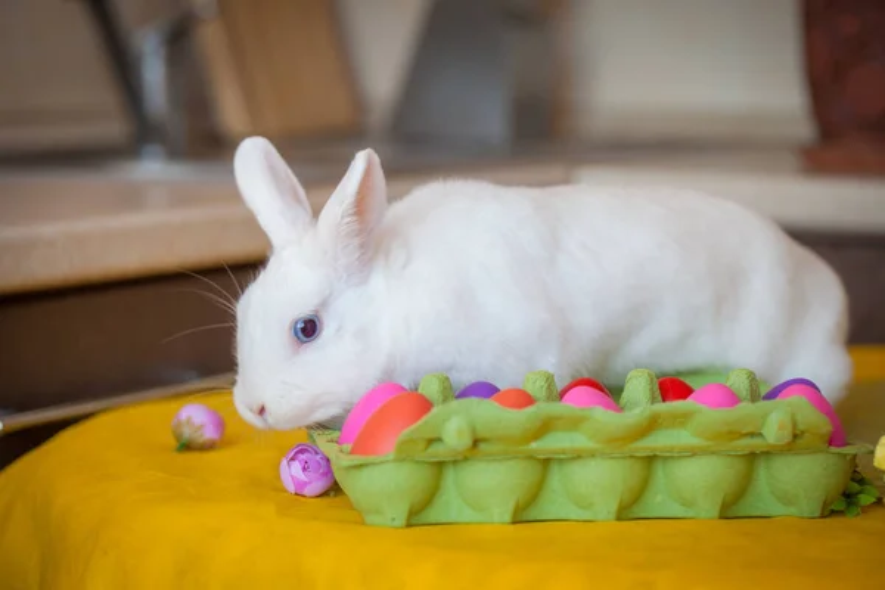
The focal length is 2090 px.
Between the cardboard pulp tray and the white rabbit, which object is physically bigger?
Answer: The white rabbit
